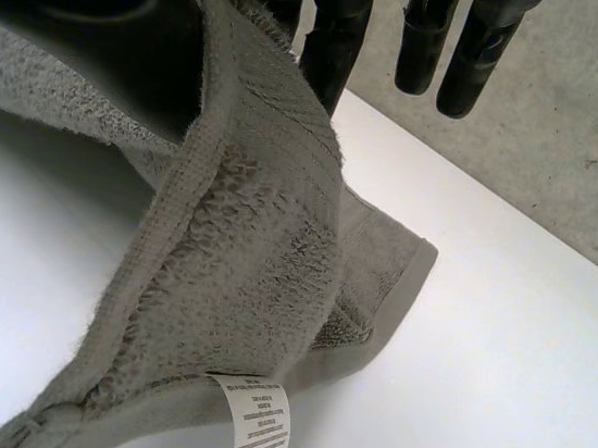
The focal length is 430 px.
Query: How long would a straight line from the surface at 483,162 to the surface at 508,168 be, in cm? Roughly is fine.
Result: 3 centimetres
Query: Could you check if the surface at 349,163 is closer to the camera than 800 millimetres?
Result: yep
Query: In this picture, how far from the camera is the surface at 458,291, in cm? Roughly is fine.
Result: 43 centimetres
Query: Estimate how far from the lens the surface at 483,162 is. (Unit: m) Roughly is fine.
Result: 0.64 metres
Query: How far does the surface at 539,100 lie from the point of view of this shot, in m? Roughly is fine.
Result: 0.58 metres
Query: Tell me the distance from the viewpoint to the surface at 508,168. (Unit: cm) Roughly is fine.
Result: 62 centimetres
